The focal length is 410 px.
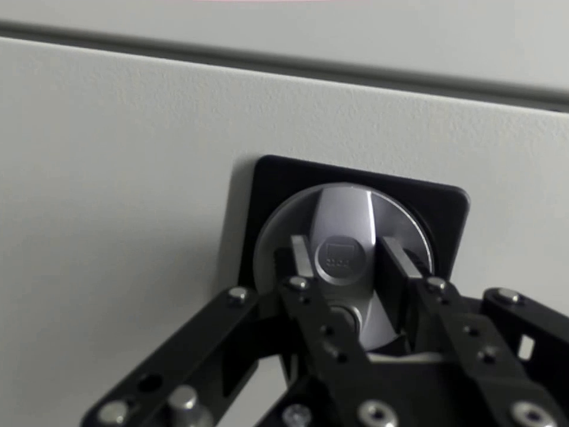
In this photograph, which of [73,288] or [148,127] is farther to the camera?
[73,288]

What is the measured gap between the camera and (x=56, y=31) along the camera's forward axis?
0.192 meters

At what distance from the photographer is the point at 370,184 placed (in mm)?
175

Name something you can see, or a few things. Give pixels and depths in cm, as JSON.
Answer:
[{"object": "silvery round knob", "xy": [344, 228], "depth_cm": 17.3}, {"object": "grey cabinet door", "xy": [66, 177], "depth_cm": 20.1}, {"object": "round emblem", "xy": [340, 260], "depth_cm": 17.4}]

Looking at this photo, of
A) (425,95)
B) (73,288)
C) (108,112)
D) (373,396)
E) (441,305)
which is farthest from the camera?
(73,288)

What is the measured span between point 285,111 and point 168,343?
0.382 feet

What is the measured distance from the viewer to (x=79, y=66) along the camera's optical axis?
19.0cm

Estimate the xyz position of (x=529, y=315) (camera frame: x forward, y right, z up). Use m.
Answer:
(0.114, 0.066, -0.028)

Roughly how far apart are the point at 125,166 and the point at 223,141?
2.04 inches

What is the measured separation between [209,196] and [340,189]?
0.062 m

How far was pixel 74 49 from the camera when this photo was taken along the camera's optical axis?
0.189 meters

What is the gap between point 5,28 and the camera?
19.6cm

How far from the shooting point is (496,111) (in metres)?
0.167

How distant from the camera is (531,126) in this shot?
166 millimetres

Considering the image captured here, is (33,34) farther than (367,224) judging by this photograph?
Yes

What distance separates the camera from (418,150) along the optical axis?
0.173m

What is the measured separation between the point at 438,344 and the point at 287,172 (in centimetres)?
9.9

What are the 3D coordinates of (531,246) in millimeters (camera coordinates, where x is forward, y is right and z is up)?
(173, 101, -13)
